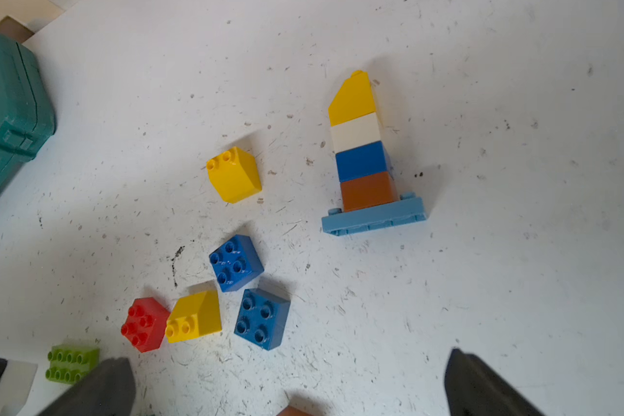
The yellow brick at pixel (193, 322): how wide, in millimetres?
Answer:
Probably around 42 millimetres.
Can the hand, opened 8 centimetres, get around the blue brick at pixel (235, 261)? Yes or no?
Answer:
Yes.
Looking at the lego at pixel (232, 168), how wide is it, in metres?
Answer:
Roughly 0.04 metres.
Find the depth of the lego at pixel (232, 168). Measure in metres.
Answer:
0.26 metres, roughly.
